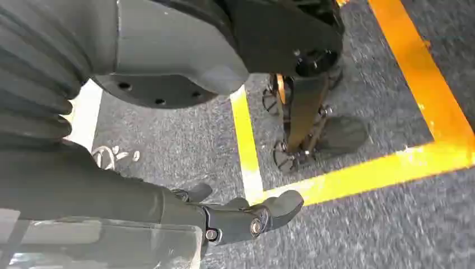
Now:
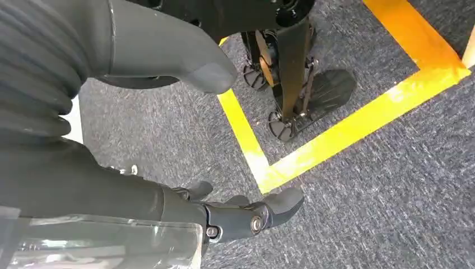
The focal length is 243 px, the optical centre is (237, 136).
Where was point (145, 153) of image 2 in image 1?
[151, 143]
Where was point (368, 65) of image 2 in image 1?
[385, 122]
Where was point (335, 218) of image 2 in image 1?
[312, 263]
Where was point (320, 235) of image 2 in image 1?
out of view
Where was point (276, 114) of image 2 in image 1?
[282, 145]
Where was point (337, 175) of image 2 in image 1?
[325, 221]
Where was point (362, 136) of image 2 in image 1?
[359, 190]
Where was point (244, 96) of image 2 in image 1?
[257, 117]
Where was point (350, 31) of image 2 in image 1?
[376, 83]
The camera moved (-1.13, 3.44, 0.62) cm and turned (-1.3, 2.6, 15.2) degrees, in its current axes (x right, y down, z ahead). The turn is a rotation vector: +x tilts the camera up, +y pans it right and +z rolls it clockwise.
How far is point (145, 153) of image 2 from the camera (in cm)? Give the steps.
Match in image 1: (151, 143)
Lens distortion: small
With the camera's turn undone = (151, 143) rotated by (1.3, -2.6, -15.2) degrees = (143, 162)
Shift in y = 162 − 153 = 9 px, too small to triangulate
Depth by eye ≈ 94.1 cm
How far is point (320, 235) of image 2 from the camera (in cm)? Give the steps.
Match in image 1: out of view, so can't triangulate
Depth by eye ≈ 55.2 cm
